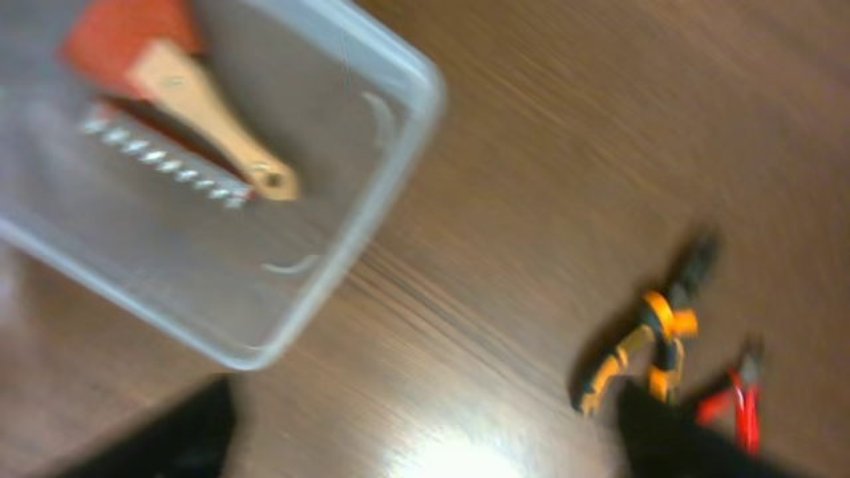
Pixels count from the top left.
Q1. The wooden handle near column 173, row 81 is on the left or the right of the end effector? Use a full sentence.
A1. The lateral correction needed for the wooden handle near column 173, row 81 is to the left.

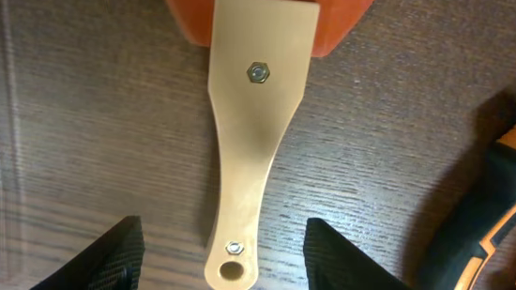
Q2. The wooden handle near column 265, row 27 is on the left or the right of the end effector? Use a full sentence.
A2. The lateral correction needed for the wooden handle near column 265, row 27 is to the right.

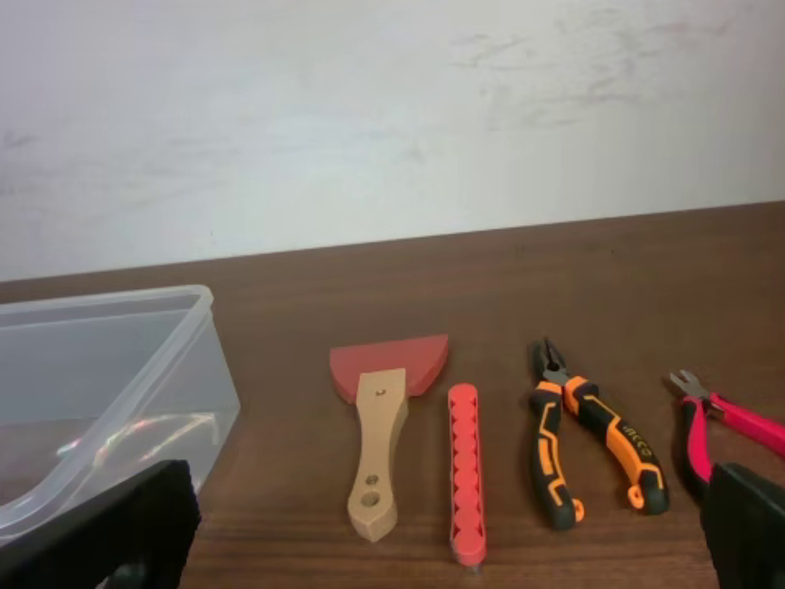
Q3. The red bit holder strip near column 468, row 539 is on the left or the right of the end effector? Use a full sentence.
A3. The lateral correction needed for the red bit holder strip near column 468, row 539 is to the right.

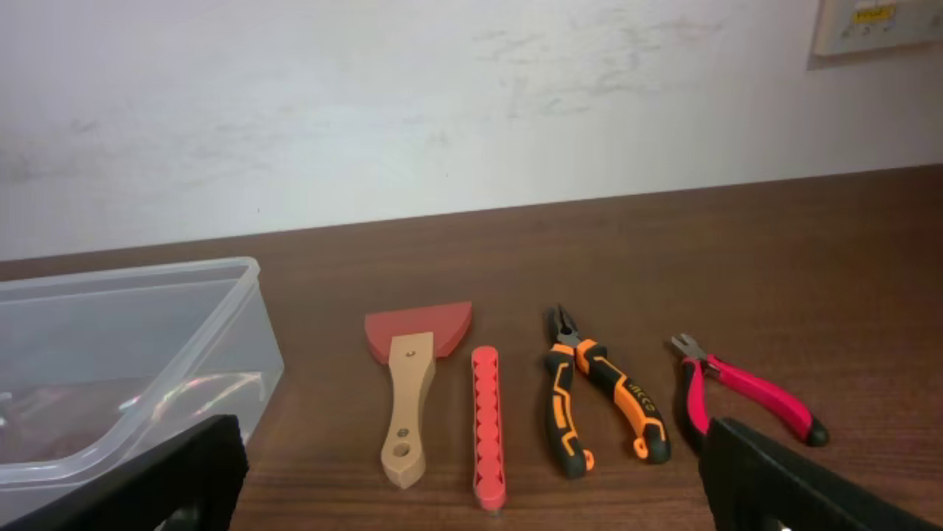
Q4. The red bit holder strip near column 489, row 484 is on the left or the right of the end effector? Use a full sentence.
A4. The lateral correction needed for the red bit holder strip near column 489, row 484 is to the right.

